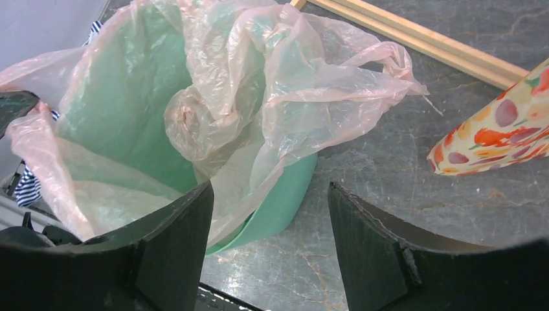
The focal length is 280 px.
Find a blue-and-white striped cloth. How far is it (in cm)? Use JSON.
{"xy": [27, 194], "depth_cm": 55.5}
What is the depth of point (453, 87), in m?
0.445
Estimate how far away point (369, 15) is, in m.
0.476
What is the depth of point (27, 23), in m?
0.597
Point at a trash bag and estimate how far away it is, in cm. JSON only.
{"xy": [216, 87], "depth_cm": 26.0}
